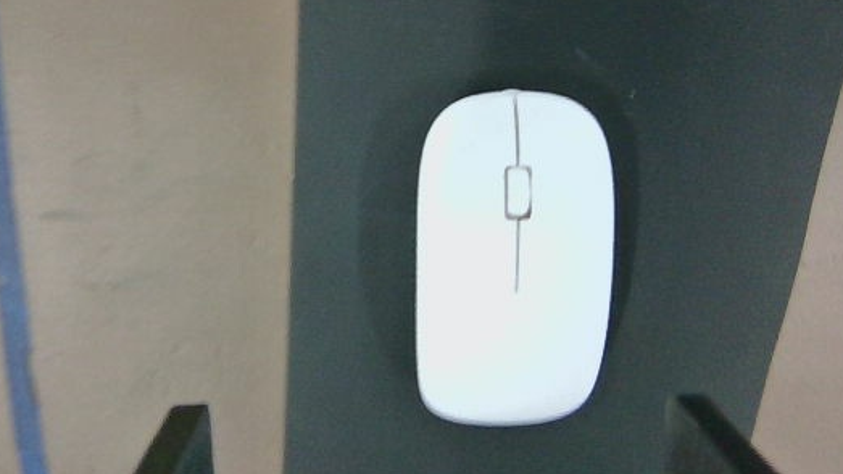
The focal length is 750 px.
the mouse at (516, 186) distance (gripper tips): 80 mm
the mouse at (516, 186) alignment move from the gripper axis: right: 28 mm / up: 41 mm
